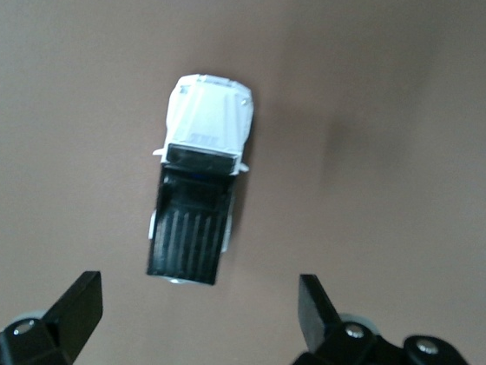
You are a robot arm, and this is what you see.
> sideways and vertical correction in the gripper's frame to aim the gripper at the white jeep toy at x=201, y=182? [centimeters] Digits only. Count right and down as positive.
(-0.3, -4.0)
